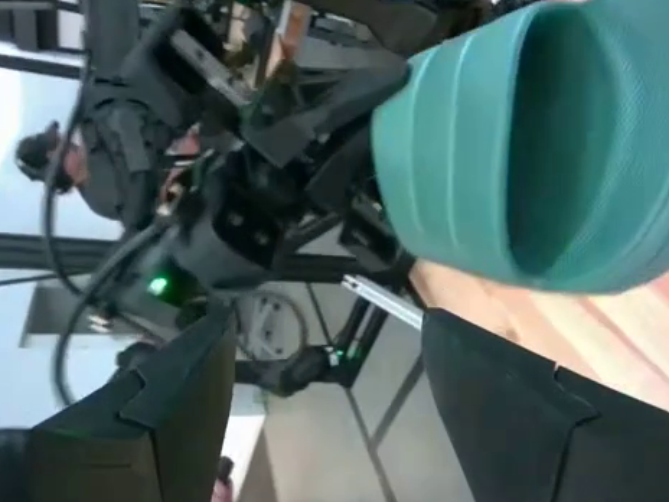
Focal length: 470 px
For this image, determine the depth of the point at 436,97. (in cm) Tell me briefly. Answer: Seen from the camera, the point at 436,97 lies at a depth of 18.1 centimetres.
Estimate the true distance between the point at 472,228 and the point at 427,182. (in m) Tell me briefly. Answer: The point at 427,182 lies at a distance from the point at 472,228 of about 0.027 metres.
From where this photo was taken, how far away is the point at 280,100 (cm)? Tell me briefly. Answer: The distance between the lens and the point at 280,100 is 23.7 centimetres.
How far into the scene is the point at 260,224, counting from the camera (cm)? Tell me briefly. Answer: From the lens, the point at 260,224 is about 25.1 centimetres away.
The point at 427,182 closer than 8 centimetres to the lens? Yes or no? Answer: no
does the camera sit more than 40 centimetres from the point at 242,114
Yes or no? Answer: no
